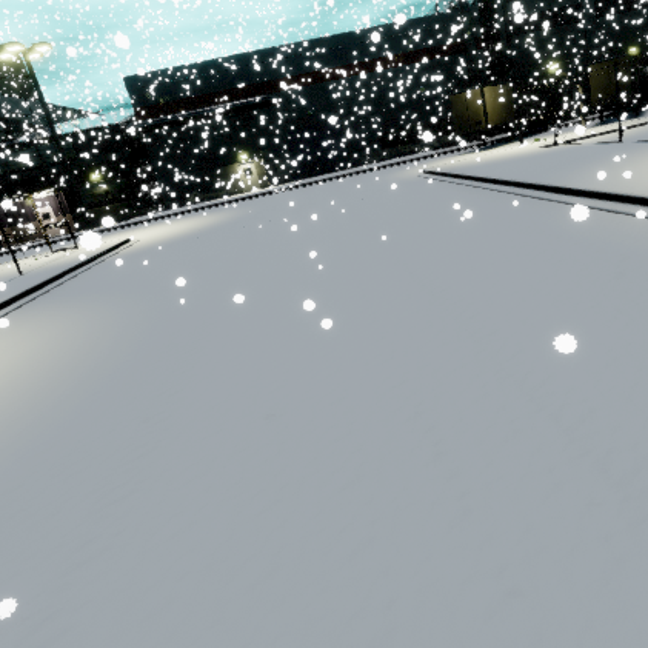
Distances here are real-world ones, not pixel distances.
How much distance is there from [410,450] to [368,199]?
57.9 feet

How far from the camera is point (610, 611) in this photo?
245 cm

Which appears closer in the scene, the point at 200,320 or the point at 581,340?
the point at 581,340

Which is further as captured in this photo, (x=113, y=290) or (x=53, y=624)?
(x=113, y=290)

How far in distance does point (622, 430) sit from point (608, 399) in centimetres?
43

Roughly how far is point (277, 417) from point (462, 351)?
2088mm

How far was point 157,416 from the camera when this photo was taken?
586cm

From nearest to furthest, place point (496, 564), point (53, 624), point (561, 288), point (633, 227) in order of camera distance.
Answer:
1. point (496, 564)
2. point (53, 624)
3. point (561, 288)
4. point (633, 227)

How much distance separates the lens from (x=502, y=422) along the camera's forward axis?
4.03 m

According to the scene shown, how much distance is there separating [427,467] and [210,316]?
6259 millimetres

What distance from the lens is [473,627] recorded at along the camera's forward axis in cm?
259

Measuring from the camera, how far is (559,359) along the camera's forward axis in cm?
469

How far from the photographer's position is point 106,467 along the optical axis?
5080 millimetres

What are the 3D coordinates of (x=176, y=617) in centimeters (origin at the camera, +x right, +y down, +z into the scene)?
(-85, 172, 321)

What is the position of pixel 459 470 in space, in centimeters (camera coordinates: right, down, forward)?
(101, 106, 367)

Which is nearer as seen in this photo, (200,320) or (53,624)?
(53,624)

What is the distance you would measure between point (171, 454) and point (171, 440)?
0.94 ft

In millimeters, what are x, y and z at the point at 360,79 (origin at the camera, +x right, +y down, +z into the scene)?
(3194, -21012, 40180)

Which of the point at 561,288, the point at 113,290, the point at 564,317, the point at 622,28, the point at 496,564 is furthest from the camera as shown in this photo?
the point at 622,28

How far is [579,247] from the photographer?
25.4ft

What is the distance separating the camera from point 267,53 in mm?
39202

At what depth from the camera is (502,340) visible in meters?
5.36

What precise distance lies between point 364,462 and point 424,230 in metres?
8.86
